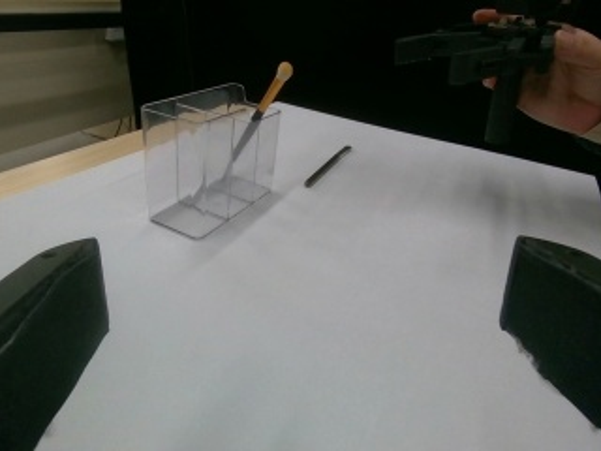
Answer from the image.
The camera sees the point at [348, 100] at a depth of 106 centimetres.
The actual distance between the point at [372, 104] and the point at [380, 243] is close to 74 centimetres.
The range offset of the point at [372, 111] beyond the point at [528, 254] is 94 centimetres.
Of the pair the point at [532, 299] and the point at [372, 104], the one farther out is the point at [372, 104].
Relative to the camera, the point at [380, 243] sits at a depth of 37 centimetres.
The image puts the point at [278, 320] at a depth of 27 centimetres.
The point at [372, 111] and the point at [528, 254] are 100 centimetres apart.
